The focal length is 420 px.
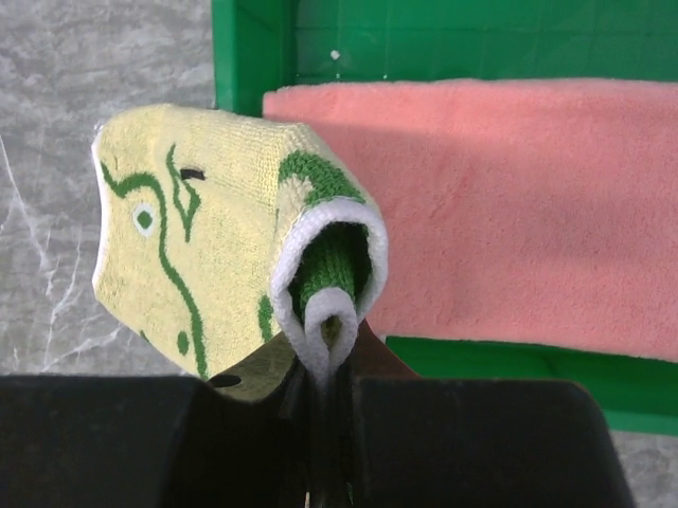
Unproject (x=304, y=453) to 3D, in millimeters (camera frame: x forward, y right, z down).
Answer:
(78, -8, 38)

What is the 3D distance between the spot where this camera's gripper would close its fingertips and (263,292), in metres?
0.039

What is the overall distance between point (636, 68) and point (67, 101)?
1.112 feet

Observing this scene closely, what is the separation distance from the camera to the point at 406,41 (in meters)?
0.232

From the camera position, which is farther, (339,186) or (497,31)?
(497,31)

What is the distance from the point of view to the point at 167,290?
21.2 centimetres

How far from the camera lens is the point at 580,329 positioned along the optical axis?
212 millimetres

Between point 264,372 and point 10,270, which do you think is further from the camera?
point 10,270

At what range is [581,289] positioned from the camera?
206 mm

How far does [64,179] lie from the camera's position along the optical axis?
11.01 inches

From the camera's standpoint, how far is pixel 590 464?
1.17 inches

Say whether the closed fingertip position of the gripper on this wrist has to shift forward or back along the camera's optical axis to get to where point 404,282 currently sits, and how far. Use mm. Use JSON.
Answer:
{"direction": "forward", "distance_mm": 62}

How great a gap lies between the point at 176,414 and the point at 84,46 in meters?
0.304

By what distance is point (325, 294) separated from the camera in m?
0.085

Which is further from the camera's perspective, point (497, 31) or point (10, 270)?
point (10, 270)

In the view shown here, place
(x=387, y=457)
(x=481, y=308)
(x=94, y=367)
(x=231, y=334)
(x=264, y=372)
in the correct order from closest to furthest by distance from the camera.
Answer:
(x=387, y=457) < (x=264, y=372) < (x=231, y=334) < (x=481, y=308) < (x=94, y=367)

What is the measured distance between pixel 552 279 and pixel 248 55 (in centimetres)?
18.4

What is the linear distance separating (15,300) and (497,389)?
1.250 feet

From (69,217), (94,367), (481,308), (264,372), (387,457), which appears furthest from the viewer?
(94,367)

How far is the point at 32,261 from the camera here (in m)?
0.299

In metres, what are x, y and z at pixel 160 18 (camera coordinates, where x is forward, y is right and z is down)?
(0.246, -0.111, -0.139)

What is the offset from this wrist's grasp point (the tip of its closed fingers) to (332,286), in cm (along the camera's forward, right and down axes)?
(-6.3, 0.2, -1.1)

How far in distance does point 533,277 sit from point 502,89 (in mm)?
91

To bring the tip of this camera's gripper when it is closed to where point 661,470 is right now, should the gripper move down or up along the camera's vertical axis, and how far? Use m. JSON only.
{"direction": "down", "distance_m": 0.131}

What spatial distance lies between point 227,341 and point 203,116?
100 millimetres

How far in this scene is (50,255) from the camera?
29.6 centimetres

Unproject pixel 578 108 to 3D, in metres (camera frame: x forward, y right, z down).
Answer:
(0.186, 0.105, -0.065)
